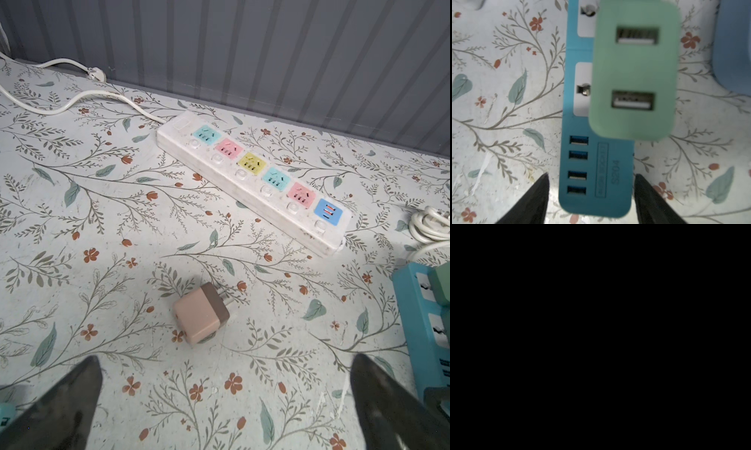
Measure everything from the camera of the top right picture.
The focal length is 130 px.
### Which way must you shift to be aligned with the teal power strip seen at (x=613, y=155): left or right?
Right.

